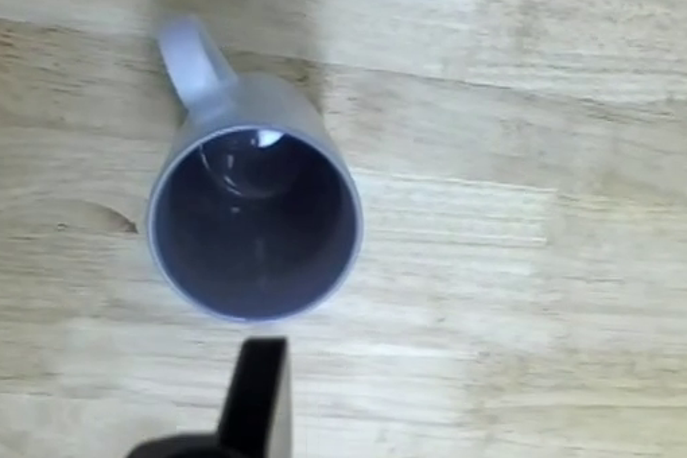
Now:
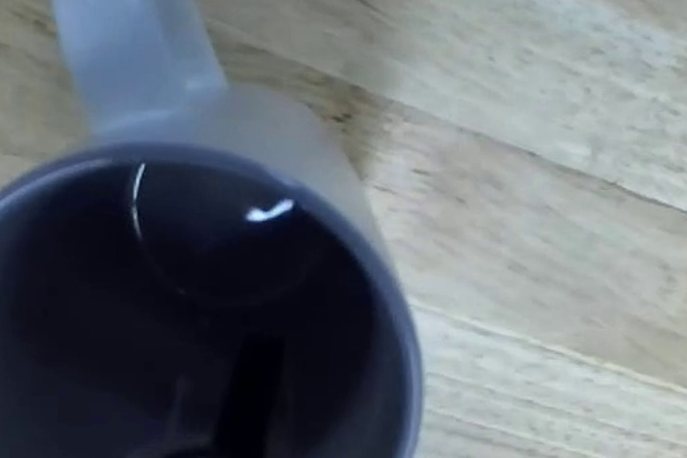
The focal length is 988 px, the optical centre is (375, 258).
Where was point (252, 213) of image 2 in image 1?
[262, 142]
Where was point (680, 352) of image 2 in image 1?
[522, 166]
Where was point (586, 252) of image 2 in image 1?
[455, 122]
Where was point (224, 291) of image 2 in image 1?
[260, 188]
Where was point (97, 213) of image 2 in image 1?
[185, 160]
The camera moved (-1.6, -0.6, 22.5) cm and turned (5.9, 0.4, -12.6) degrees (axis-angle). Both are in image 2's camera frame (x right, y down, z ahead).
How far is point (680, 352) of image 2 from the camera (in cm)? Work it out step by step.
Match in image 1: (522, 166)
Lens distortion: small
Without the rotation = (522, 166) rotated by (-5.9, -0.4, 12.6) degrees = (520, 301)
Shift in x = 520 - 680 = -160 px
Pixels from centre = 520 - 375 = 145 px
Depth = (focal length * move right - pixels from centre * move ahead) / shift = (988 * (-1.6) - 145 * 22.5) / (-160) = (-1580.8 - 3262.5) / (-160) = -4843.3 / (-160) = 30.3 cm
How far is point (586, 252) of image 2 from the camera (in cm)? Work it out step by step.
Match in image 1: (455, 122)
Lens distortion: small
Without the rotation = (455, 122) rotated by (-5.9, -0.4, 12.6) degrees = (464, 244)
Shift in x = 464 - 586 = -122 px
Pixels from centre = 464 - 375 = 89 px
Depth = (focal length * move right - pixels from centre * move ahead) / shift = (988 * (-1.6) - 89 * 22.5) / (-122) = (-1580.8 - 2002.5) / (-122) = -3583.3 / (-122) = 29.4 cm
